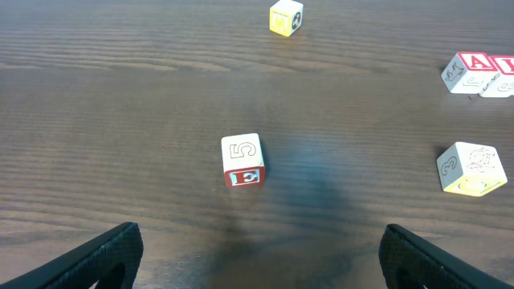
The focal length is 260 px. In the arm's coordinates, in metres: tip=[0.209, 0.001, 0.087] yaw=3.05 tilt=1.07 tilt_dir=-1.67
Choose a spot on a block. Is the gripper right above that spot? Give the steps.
Block: pixel (471, 173)
Where the gripper would land: (256, 279)
Offset right in the picture ~ 0.157 m
Offset up in the picture ~ 0.065 m
Picture right, in the arm's axes = (cos(yaw), sin(yaw)) = (cos(3.05), sin(3.05)) = (-0.996, 0.091)
Picture up, in the arm's axes = (-sin(yaw), cos(yaw)) = (-0.091, -0.996)
Move = offset right * picture right + offset up * picture up = 0.157 * (-0.996, 0.091) + 0.065 * (-0.091, -0.996) = (-0.162, -0.050) m
Target = tip + move = (0.209, 0.001) + (-0.162, -0.050) = (0.047, -0.049) m
Length of the move = sqrt((-0.162)**2 + (-0.050)**2) = 0.170 m
Lined up (within 0.02 m)? 0.170 >= 0.02, so no
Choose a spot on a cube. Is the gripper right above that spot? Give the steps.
Cube: pixel (290, 19)
Where the gripper would land: (256, 279)
Offset right in the picture ~ 0.037 m
Offset up in the picture ~ 0.274 m
Picture right, in the arm's axes = (cos(yaw), sin(yaw)) = (cos(3.05), sin(3.05)) = (-0.996, 0.091)
Picture up, in the arm's axes = (-sin(yaw), cos(yaw)) = (-0.091, -0.996)
Move = offset right * picture right + offset up * picture up = 0.037 * (-0.996, 0.091) + 0.274 * (-0.091, -0.996) = (-0.062, -0.270) m
Target = tip + move = (0.209, 0.001) + (-0.062, -0.270) = (0.147, -0.269) m
Length of the move = sqrt((-0.062)**2 + (-0.270)**2) = 0.277 m
Lined up (within 0.02 m)? 0.277 >= 0.02, so no
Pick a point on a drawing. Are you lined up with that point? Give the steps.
Drawing: pixel (450, 164)
Where the gripper would land: (256, 279)
Offset right in the picture ~ 0.154 m
Offset up in the picture ~ 0.079 m
Picture right, in the arm's axes = (cos(yaw), sin(yaw)) = (cos(3.05), sin(3.05)) = (-0.996, 0.091)
Picture up, in the arm's axes = (-sin(yaw), cos(yaw)) = (-0.091, -0.996)
Move = offset right * picture right + offset up * picture up = 0.154 * (-0.996, 0.091) + 0.079 * (-0.091, -0.996) = (-0.161, -0.065) m
Target = tip + move = (0.209, 0.001) + (-0.161, -0.065) = (0.048, -0.064) m
Length of the move = sqrt((-0.161)**2 + (-0.065)**2) = 0.174 m
Lined up (within 0.02 m)? 0.174 >= 0.02, so no
